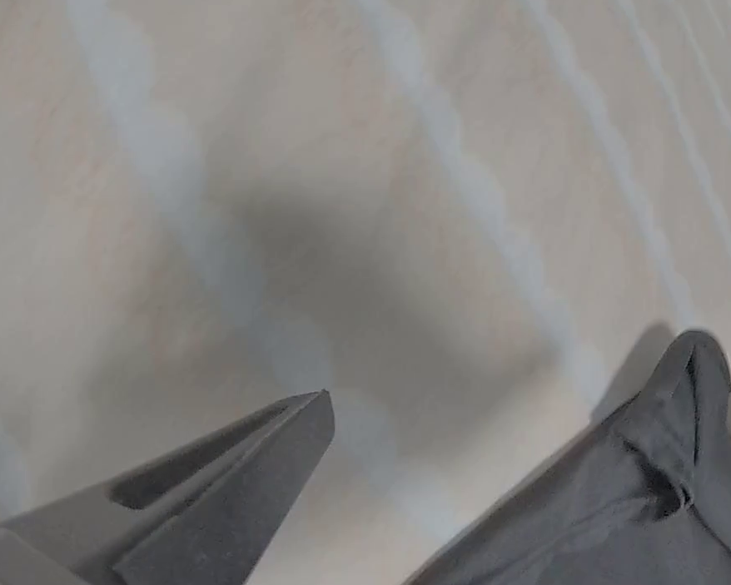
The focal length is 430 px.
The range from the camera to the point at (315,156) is 116 mm.
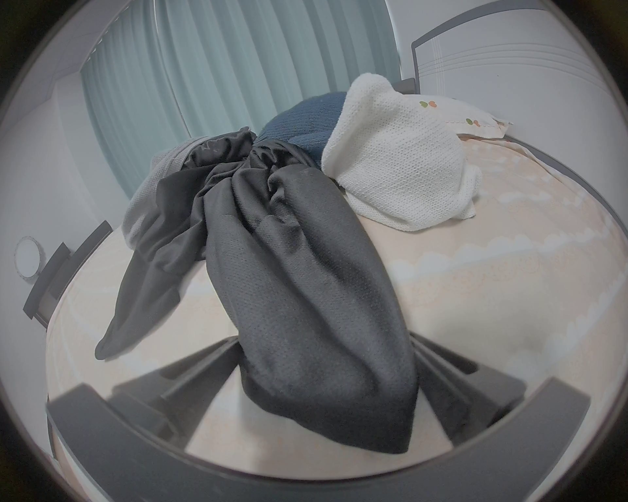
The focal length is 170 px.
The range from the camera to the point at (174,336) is 93 mm.
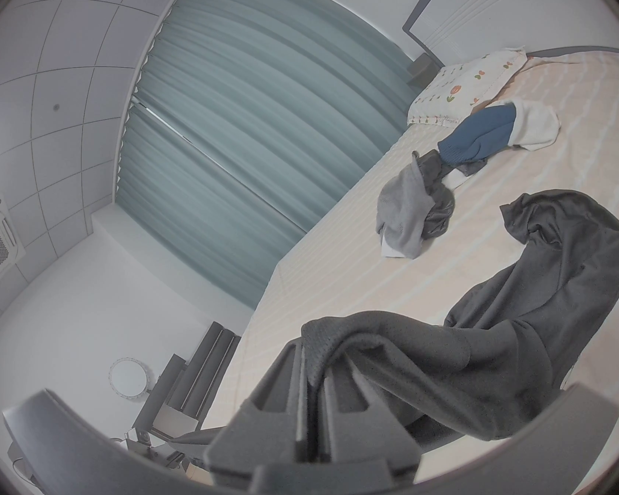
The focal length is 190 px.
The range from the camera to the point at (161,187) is 1836 mm.
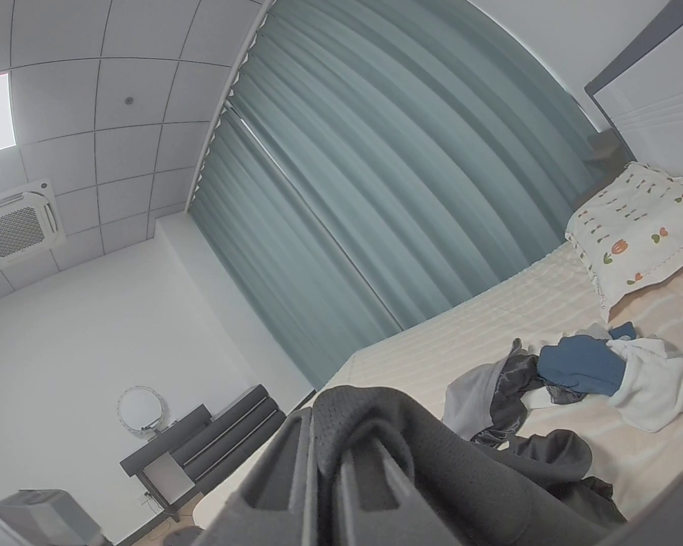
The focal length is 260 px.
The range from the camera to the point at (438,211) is 1529 mm.
